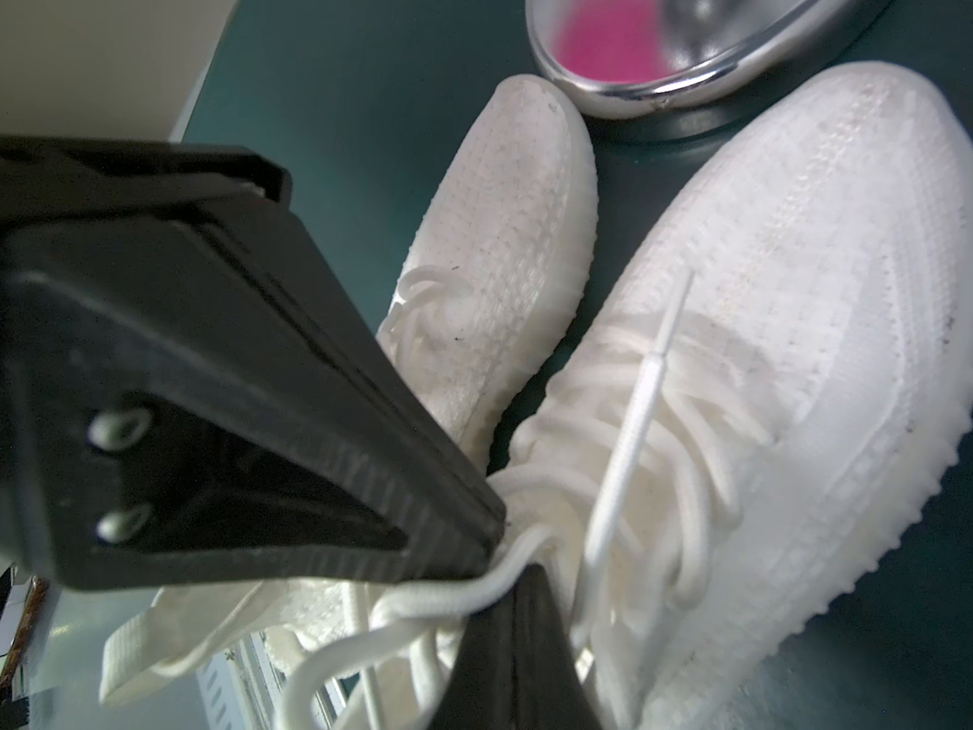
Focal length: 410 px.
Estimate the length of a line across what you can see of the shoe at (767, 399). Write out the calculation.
Real size ≈ 15.1 cm
Opposite edges: (594, 657), (956, 120)
Size in pixels = √((956 - 594)² + (657 - 120)²) = 648 px
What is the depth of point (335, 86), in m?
0.321
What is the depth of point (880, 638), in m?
0.115
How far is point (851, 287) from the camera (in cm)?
10.1
